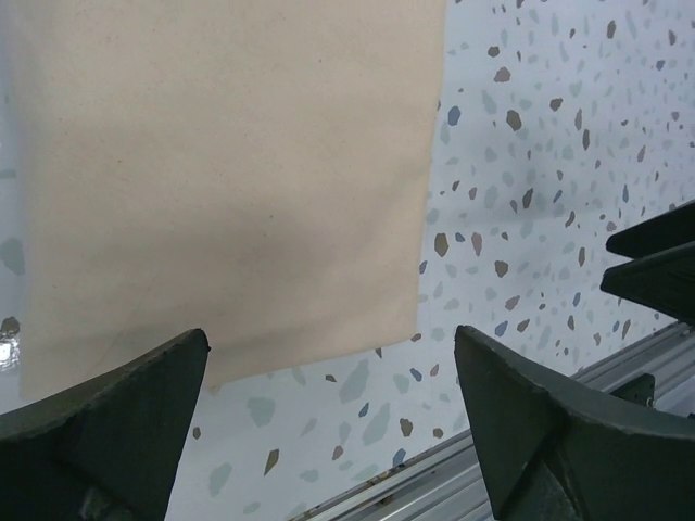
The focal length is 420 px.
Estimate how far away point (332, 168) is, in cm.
27.2
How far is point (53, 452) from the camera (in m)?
0.07
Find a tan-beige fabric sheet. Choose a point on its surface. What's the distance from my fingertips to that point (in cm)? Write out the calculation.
Where the fingertips would meet: at (331, 334), depth ~ 14.8 cm
Tan-beige fabric sheet: at (225, 152), depth ~ 23.5 cm
Forward = object depth - fingertip depth = 23.5 - 14.8 = 8.7 cm
Right of the fingertips ~ -6.4 cm
Down from the fingertips ~ -8.6 cm
Distance = sqrt(forward**2 + right**2 + down**2) = sqrt(8.7**2 + (-6.4)**2 + (-8.6)**2) = 13.8 cm
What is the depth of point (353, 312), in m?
0.30
